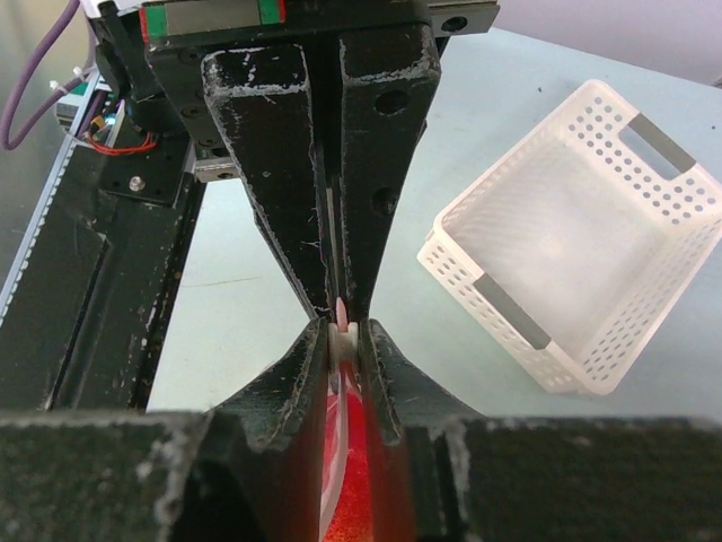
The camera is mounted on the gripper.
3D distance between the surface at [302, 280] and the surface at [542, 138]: 49.2 centimeters
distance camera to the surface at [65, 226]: 43.8 centimeters
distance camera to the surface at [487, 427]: 3.5 centimeters
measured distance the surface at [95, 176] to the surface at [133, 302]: 13.4 centimeters
